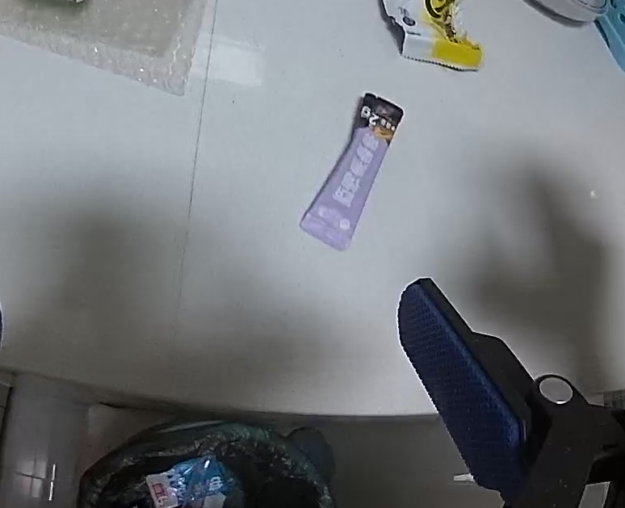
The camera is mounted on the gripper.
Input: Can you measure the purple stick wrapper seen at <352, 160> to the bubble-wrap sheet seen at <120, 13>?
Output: 16.5 cm
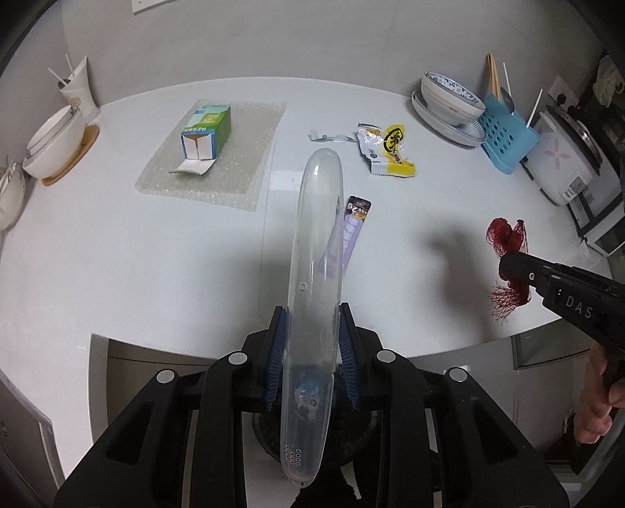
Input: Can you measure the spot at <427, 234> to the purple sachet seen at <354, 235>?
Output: 10.2 cm
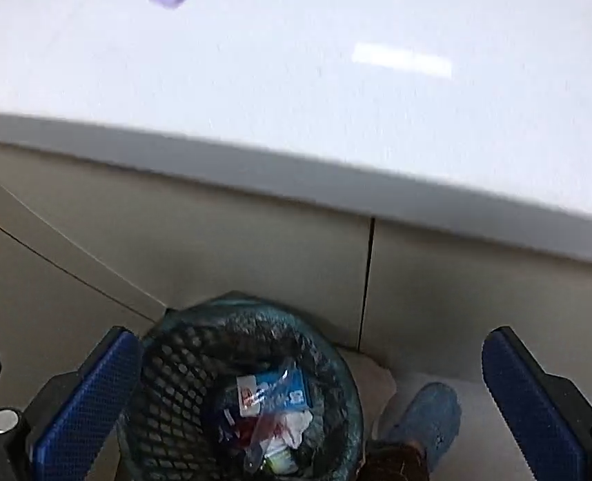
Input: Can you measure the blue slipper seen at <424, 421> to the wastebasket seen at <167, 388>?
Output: 49.0 cm
